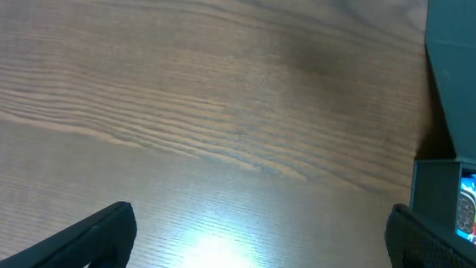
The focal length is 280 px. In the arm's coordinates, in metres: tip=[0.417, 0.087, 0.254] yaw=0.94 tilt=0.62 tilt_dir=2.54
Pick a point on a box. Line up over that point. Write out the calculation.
Box: pixel (472, 78)
Spot straight below the gripper: (260, 180)
Gap right in the picture: about 0.260 m
Gap up in the picture: about 0.127 m
Picture right, in the arm's axes = (cos(yaw), sin(yaw)) = (cos(0.94), sin(0.94)) = (0.590, 0.808)
Picture up, in the arm's axes = (-sin(yaw), cos(yaw)) = (-0.808, 0.590)
Move = gap right * picture right + gap up * picture up = 0.260 * (0.590, 0.808) + 0.127 * (-0.808, 0.590) = (0.051, 0.285) m
New position = tip + move = (0.417, 0.087) + (0.051, 0.285) = (0.468, 0.372) m
Length of the move = sqrt(0.051^2 + 0.285^2) = 0.290 m
Lined up to begin with (within 0.02 m)? 0.290 >= 0.02, so no
